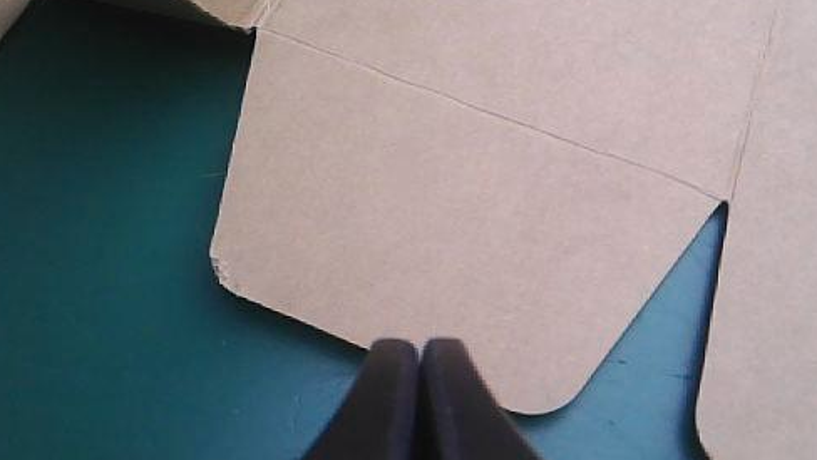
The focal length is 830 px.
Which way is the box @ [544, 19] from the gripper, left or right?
Right.
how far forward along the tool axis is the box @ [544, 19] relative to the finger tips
Approximately 22.4 centimetres.
